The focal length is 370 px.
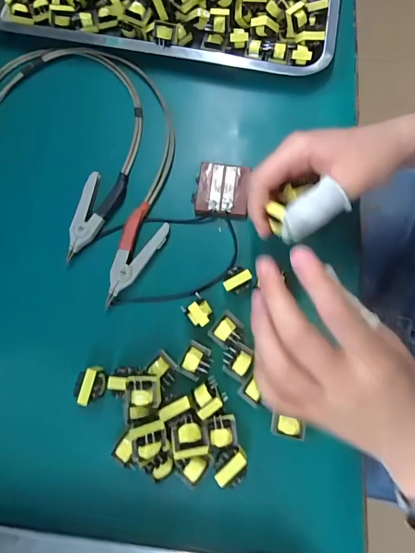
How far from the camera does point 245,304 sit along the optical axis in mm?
334

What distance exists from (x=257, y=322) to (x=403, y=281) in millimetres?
289

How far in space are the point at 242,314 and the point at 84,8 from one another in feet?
1.197

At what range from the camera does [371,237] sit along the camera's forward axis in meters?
0.453

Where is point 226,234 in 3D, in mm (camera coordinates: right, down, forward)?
(18, -42, 343)

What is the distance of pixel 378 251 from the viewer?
1.488ft

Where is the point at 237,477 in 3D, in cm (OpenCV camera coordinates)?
(2.3, 14.0, 31.5)

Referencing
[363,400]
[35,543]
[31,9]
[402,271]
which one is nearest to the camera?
[363,400]

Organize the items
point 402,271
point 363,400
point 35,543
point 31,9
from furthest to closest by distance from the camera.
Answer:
point 402,271 → point 31,9 → point 35,543 → point 363,400

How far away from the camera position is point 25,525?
318mm

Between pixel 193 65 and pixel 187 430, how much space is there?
0.325m

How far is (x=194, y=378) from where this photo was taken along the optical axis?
0.326 meters

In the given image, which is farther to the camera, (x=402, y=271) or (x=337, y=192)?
(x=402, y=271)

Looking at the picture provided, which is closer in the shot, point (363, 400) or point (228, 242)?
point (363, 400)

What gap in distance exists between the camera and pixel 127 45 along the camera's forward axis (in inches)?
13.57

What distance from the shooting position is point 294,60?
1.101ft

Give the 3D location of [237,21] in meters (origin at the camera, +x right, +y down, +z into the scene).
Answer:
(0.032, -0.267, 0.338)

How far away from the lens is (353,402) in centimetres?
23.9

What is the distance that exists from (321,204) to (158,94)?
8.39 inches

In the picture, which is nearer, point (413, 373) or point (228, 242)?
point (413, 373)

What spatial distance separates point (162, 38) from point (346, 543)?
0.460 metres

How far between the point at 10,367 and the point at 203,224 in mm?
301

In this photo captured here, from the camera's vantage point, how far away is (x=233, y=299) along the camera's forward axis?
1.102 feet
